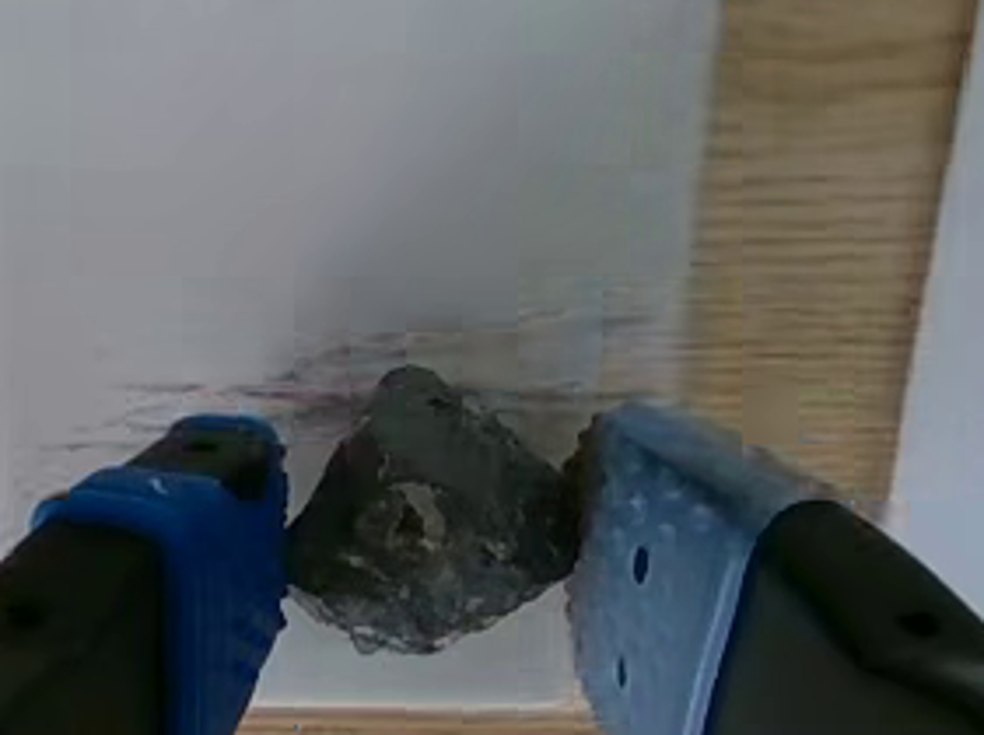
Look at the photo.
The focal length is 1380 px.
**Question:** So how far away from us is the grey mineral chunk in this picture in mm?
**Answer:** Roughly 124 mm

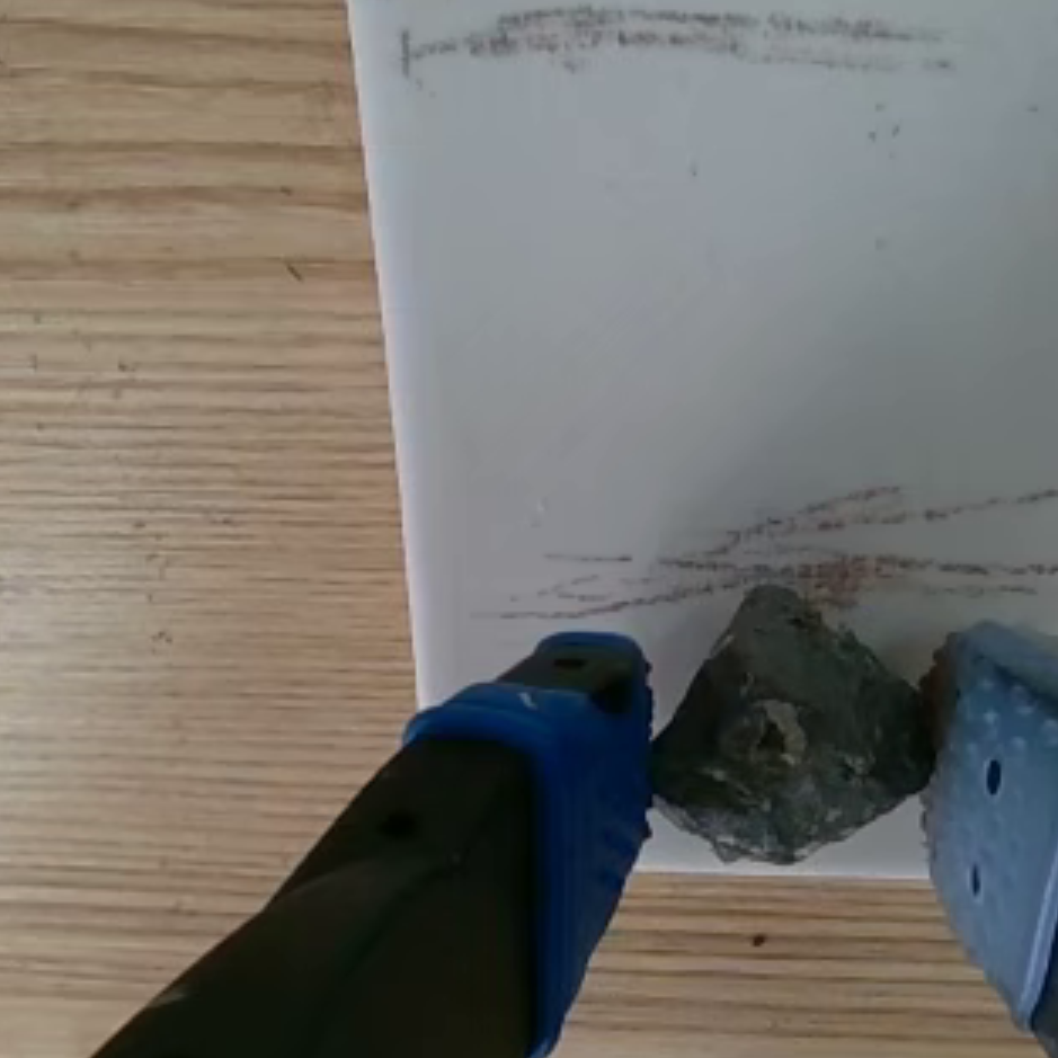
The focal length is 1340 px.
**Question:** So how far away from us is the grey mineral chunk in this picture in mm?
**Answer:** Roughly 125 mm

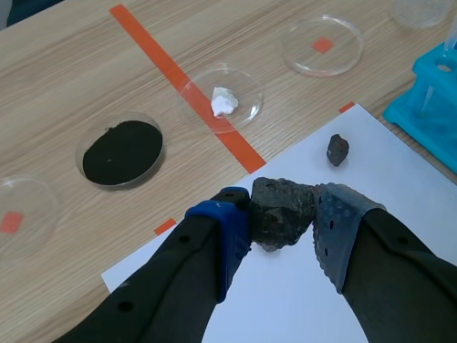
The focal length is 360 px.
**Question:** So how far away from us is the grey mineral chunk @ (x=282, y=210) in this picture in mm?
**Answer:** Roughly 126 mm

